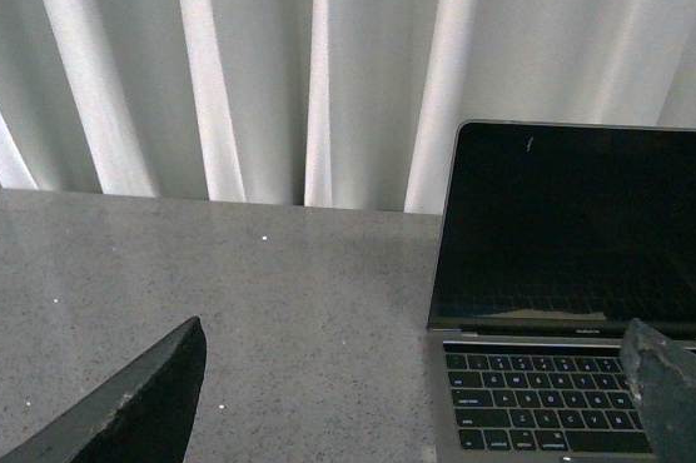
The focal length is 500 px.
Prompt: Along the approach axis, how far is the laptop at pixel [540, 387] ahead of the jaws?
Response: Still 214 millimetres.

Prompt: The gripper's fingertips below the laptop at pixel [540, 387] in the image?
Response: No.

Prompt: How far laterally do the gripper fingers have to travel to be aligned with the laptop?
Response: Probably 138 millimetres to the right.

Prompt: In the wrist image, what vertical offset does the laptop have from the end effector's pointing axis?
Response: It's 247 millimetres down.

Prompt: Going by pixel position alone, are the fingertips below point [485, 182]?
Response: Yes.

